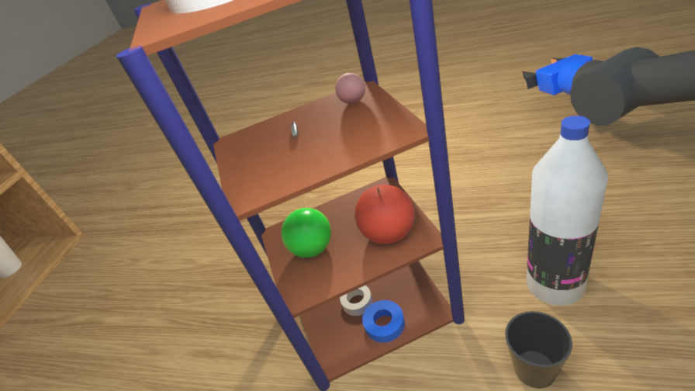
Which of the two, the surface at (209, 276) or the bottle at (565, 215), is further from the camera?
The surface at (209, 276)
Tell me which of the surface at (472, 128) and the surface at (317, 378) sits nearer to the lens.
The surface at (317, 378)
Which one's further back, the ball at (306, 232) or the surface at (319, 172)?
The ball at (306, 232)
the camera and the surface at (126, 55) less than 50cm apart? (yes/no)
Yes
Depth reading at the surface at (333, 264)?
Approximately 57.9cm
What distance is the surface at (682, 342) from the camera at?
Approximately 56.7cm
